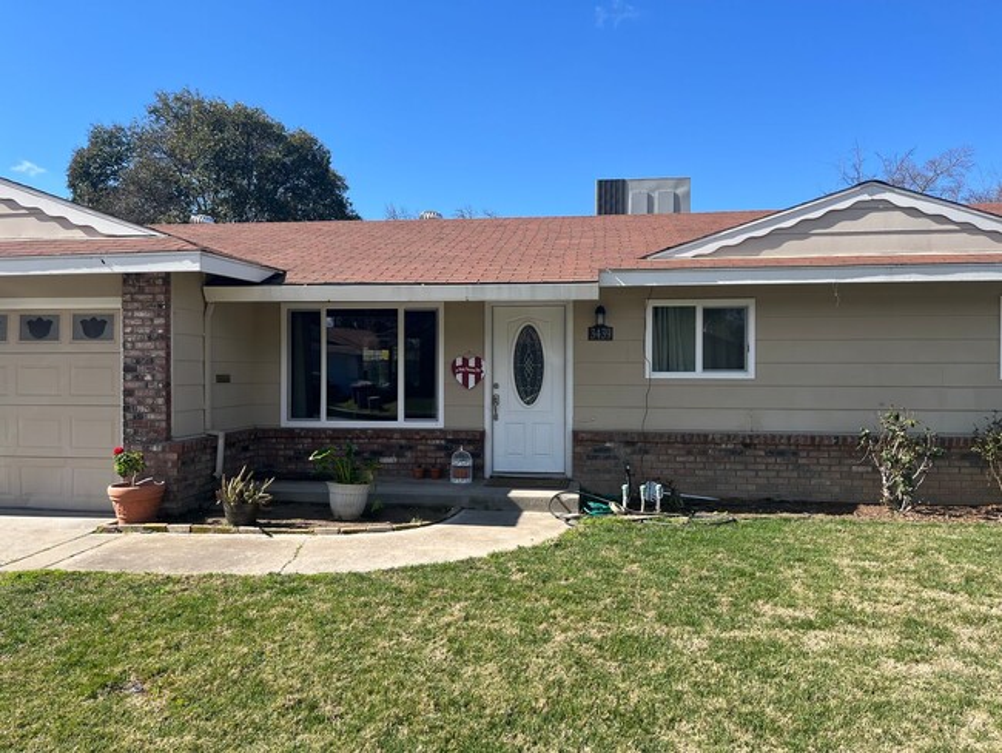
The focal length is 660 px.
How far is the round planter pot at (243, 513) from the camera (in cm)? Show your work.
Edge pixels: (223, 512), (260, 510)
True size ≈ 35.8 cm
Apparent size = √((260 - 223)² + (512 - 510)²) = 37 px
Distance = focal length · true size / apparent size = 660 · 35.8 / 37 = 638.6 cm
